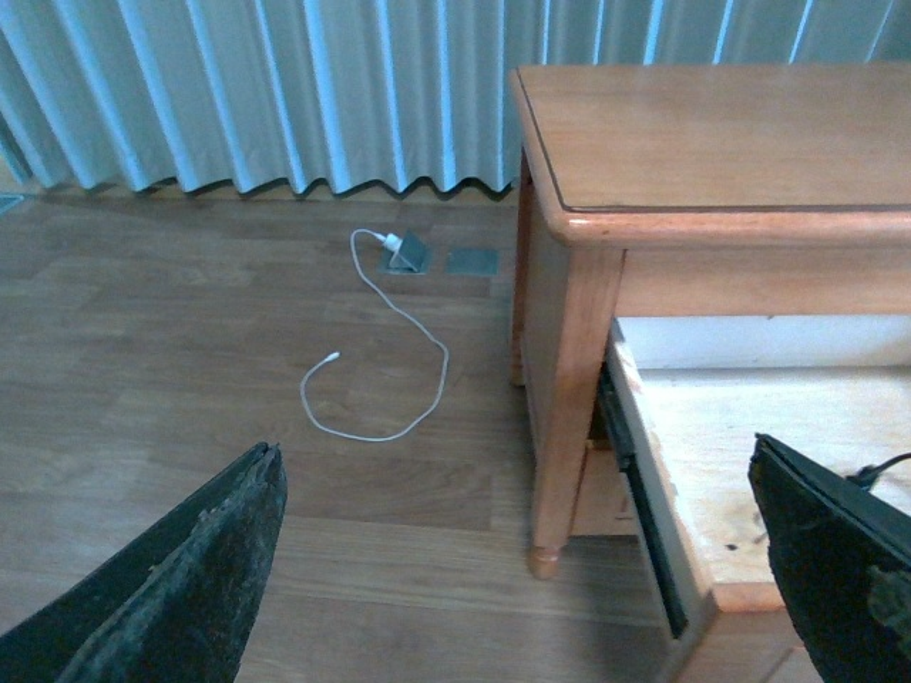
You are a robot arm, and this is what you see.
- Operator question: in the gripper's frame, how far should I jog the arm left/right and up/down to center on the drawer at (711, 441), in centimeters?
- 21 centimeters to the right / 24 centimeters down
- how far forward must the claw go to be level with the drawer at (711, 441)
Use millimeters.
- 301 millimeters
